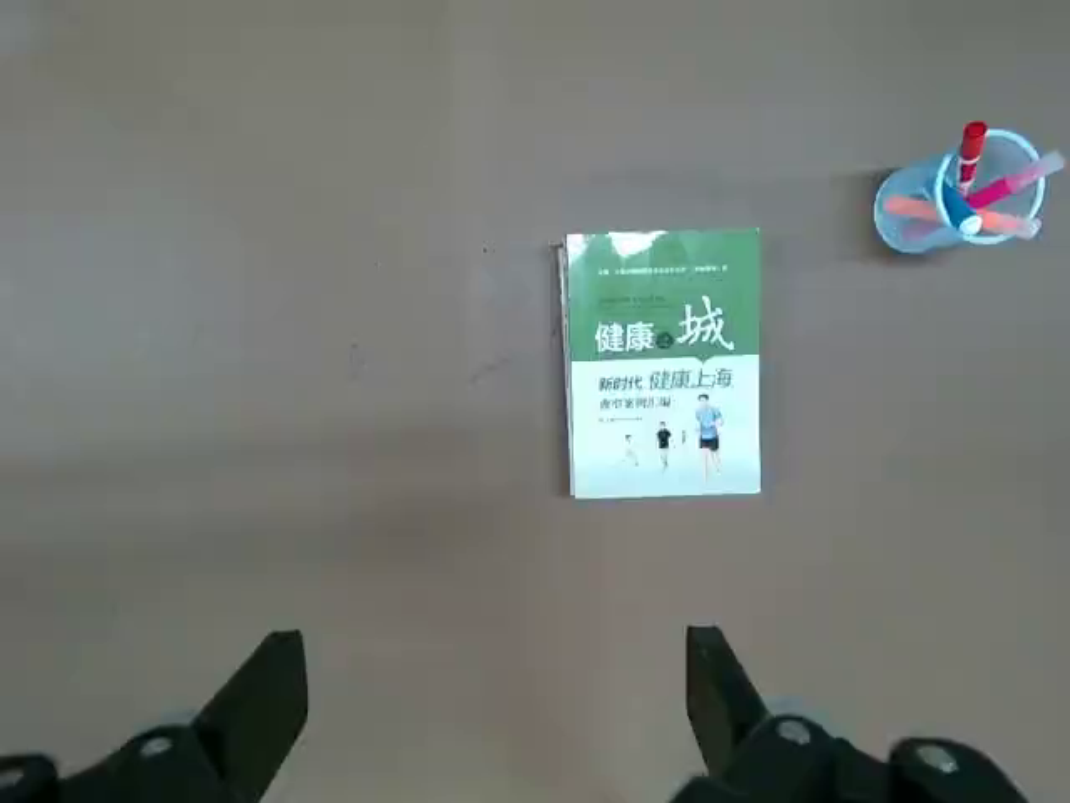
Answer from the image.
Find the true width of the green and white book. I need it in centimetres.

17.5cm

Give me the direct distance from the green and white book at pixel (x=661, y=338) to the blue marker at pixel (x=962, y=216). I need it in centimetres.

26.3cm

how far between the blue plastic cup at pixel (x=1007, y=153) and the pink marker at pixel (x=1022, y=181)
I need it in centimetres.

3.3cm

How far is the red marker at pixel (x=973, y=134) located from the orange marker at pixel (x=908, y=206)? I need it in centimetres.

8.0cm

